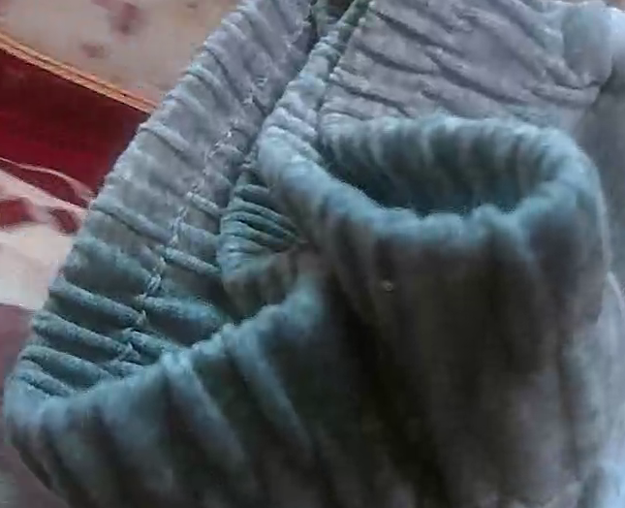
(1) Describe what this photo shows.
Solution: A soft grey-blue garment with gathered, elastic-looking edges lies bunched up and fills most of the view. Part of it forms a rounded opening on the right. Behind it on the left is a surface with red, cream and pinkish patterned areas.
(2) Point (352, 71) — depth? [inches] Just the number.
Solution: 3
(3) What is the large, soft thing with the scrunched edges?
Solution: It is a piece of clothing with elastic-looking bands, probably a pair of pants.
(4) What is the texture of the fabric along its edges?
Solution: Gathered, with ribbed folds
